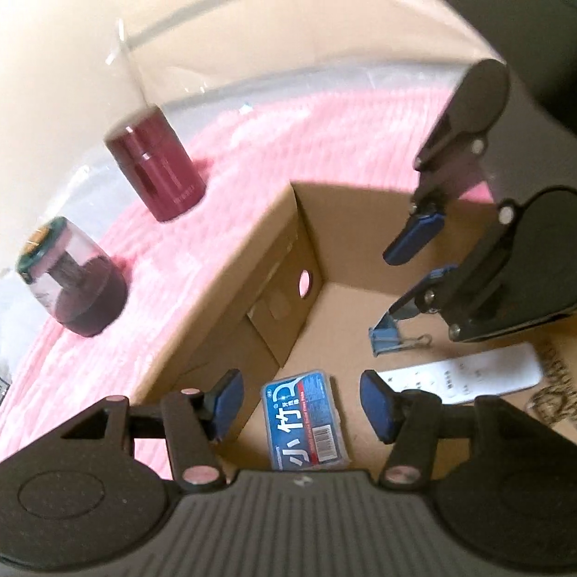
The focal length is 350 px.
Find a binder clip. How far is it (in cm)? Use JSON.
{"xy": [397, 334], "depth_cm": 26.8}
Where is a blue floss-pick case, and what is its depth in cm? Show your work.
Location: (306, 422)
Opposite edges: (266, 432), (339, 416)
Span in the image = √((339 - 266)² + (432 - 416)²) = 75 px
Real span ≈ 5.5 cm
Depth = focal length × real span / span in the image = 350 × 5.5 / 75 = 25.7 cm
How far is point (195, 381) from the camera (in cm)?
21.4
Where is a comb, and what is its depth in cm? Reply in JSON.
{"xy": [570, 406], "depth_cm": 20.2}
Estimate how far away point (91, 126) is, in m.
0.999
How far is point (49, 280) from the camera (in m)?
0.364
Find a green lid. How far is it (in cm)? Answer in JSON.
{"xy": [52, 237], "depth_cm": 35.9}
